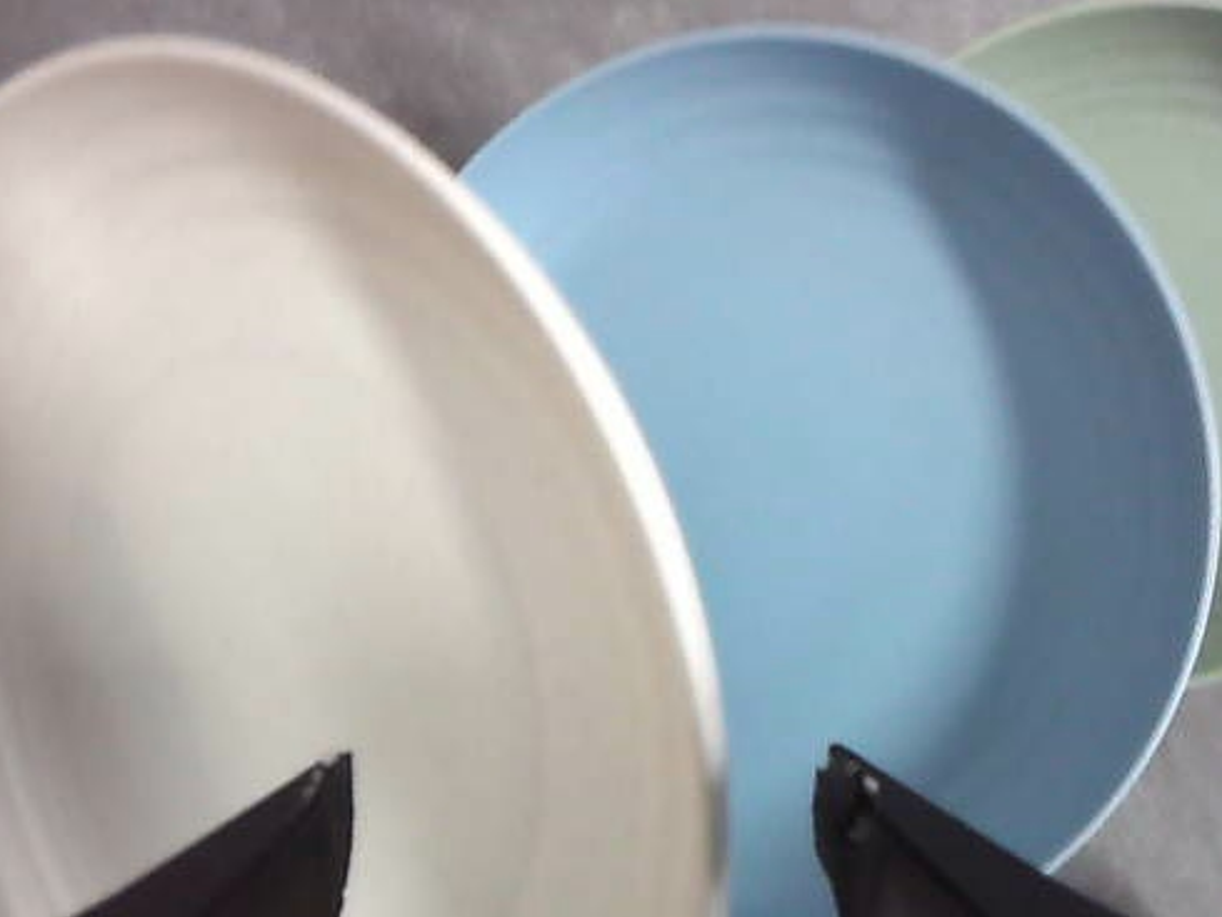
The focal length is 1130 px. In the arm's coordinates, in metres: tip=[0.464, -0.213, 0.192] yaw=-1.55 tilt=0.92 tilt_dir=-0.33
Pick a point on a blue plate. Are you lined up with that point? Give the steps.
Blue plate: pixel (895, 343)
Where the gripper would land if lowered straight down: (443, 881)
Offset right in the image ≈ 0.088 m
Offset up in the image ≈ 0.119 m
Image right, in the arm's axes = (cos(yaw), sin(yaw)) = (cos(-1.55), sin(-1.55)) = (0.021, -1.000)
Image up, in the arm's axes = (-sin(yaw), cos(yaw)) = (1.000, 0.021)
Move = offset right × image right + offset up × image up = 0.088 × (0.021, -1.000) + 0.119 × (1.000, 0.021) = (0.121, -0.086) m
Target = tip + move = (0.464, -0.213) + (0.121, -0.086) = (0.585, -0.299) m
Distance to move = √(0.121² + (-0.086)²) = 0.148 m
Lined up (within 0.02 m)? 0.148 ≥ 0.02, so no
